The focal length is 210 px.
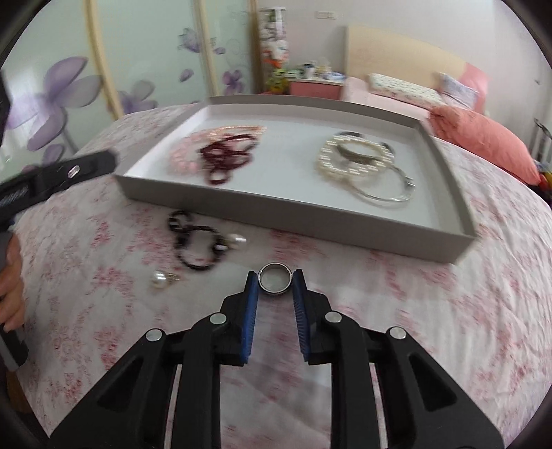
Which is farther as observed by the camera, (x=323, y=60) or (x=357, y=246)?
(x=323, y=60)

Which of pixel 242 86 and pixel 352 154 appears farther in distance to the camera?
pixel 242 86

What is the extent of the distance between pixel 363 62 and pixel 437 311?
209.4cm

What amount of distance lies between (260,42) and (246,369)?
2242 millimetres

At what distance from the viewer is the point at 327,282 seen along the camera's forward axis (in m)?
0.13

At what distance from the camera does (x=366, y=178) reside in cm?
18.7

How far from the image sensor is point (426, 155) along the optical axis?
19.7 centimetres

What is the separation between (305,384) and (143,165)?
0.26 m

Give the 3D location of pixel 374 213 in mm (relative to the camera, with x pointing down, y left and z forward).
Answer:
(-9, -80, 160)

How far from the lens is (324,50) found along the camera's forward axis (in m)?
1.47

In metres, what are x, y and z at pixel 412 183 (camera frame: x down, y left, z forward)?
(-0.039, -0.132, 0.172)

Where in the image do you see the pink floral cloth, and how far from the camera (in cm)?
(396, 311), 11.0 cm

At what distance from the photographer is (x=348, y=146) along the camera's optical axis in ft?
0.67

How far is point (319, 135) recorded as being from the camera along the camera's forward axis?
241 millimetres

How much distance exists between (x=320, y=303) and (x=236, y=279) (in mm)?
65

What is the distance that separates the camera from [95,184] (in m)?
0.23

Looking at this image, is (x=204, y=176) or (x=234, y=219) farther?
(x=204, y=176)

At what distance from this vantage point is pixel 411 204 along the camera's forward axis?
163 mm
